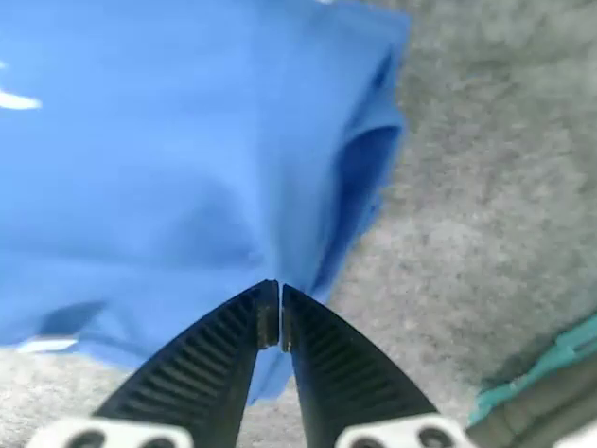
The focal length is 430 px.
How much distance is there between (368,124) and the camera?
11.1 centimetres

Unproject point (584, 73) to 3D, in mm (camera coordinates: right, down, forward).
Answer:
(70, -37, 103)

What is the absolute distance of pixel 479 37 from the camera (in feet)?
0.332

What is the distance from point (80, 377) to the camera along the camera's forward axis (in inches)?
8.51

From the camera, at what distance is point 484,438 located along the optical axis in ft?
0.539

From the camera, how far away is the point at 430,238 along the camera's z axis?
14.0 centimetres

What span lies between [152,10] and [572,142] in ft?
0.370

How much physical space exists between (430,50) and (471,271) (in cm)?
7.8

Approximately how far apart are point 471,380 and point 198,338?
0.133 metres

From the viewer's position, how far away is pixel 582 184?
0.399ft

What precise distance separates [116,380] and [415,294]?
154 mm

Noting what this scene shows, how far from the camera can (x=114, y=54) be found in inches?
4.30

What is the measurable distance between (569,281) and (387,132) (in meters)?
0.087

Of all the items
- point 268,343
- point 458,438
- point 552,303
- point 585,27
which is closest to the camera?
point 458,438

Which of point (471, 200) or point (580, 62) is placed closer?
point (580, 62)

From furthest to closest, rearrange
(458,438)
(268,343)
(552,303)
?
1. (552,303)
2. (268,343)
3. (458,438)

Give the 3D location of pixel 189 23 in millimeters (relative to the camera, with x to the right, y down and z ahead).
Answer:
(-26, -48, 103)

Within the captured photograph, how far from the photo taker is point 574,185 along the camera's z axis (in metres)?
0.122

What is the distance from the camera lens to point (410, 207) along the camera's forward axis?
13.4cm

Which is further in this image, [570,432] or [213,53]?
[570,432]

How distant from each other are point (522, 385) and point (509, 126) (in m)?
0.106

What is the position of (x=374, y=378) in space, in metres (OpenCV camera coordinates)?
(0.016, 0.034, 0.092)
